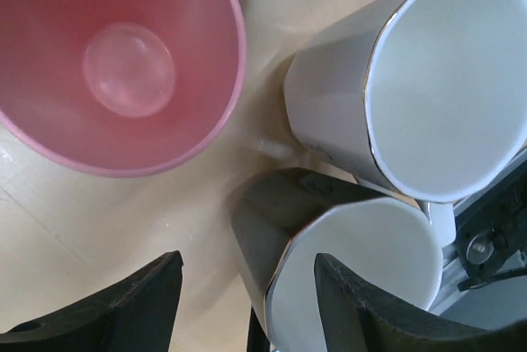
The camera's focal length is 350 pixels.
- gripper left or right of the pale-insided mug @ (414, 94)?
A. right
B. left
- B
- Someone wants to drag the pale-insided mug @ (414, 94) to the pink cup @ (116, 87). Do they drag it right or left in the picture?
A. right
B. left
- B
